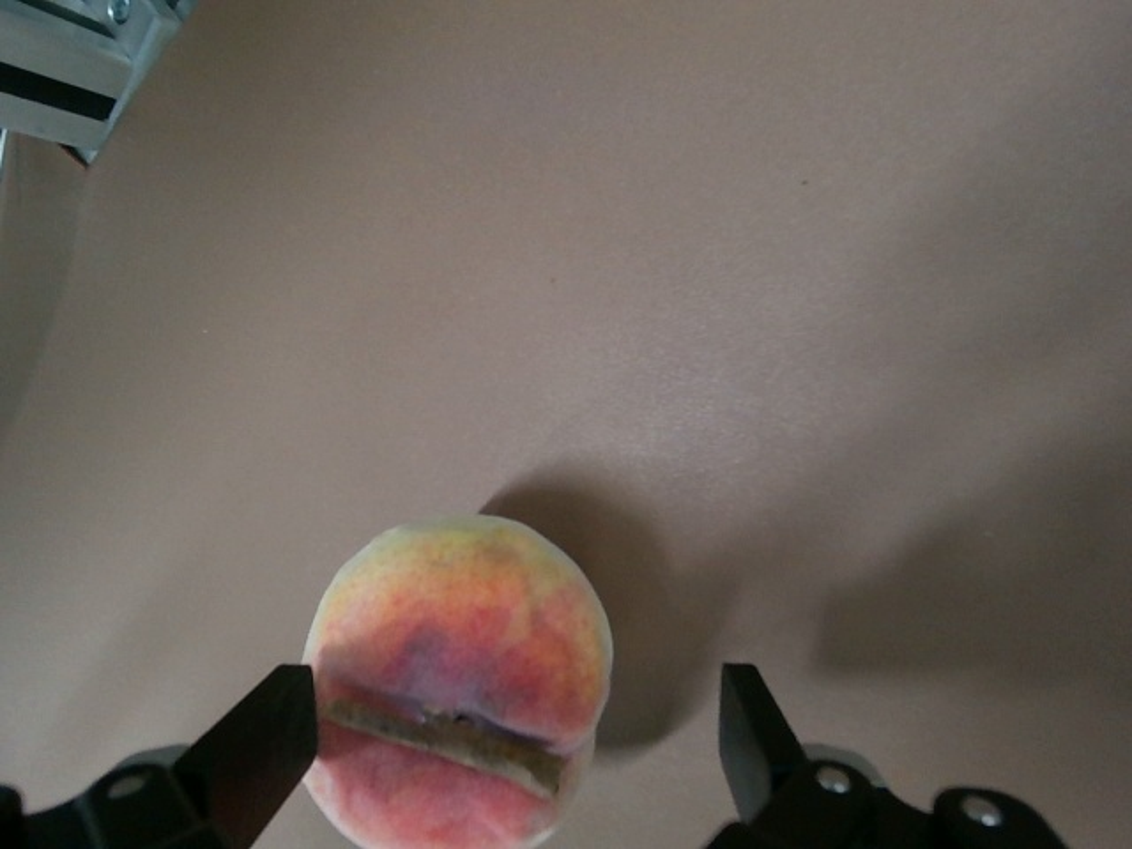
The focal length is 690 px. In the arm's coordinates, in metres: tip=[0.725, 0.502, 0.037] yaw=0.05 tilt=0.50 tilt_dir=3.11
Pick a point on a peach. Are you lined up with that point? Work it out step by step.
Peach: at (457, 653)
Where the gripper would land: (525, 676)
Offset right in the picture ≈ 0.002 m
Offset up in the picture ≈ 0.017 m
Picture right, in the arm's axes = (cos(yaw), sin(yaw)) = (cos(0.05), sin(0.05)) = (0.999, 0.050)
Picture up, in the arm's axes = (-sin(yaw), cos(yaw)) = (-0.050, 0.999)
Move = offset right × picture right + offset up × picture up = 0.002 × (0.999, 0.050) + 0.017 × (-0.050, 0.999) = (0.001, 0.017) m
Goal = tip + move = (0.725, 0.502) + (0.001, 0.017) = (0.726, 0.519) m
Distance to move = √(0.001² + 0.017²) = 0.017 m
Lined up (within 0.02 m)? 0.017 < 0.02, so yes
